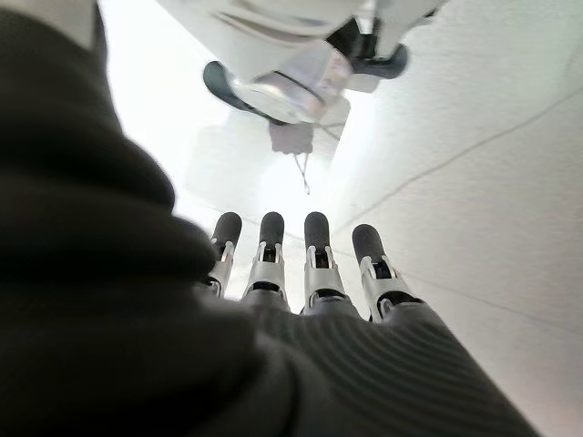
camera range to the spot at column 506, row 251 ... 51.3 centimetres
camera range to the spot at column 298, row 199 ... 55.6 centimetres
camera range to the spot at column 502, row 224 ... 50.6 centimetres
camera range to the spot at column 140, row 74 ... 53.9 centimetres
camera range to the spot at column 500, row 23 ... 46.0 centimetres
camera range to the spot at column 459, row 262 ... 52.4 centimetres
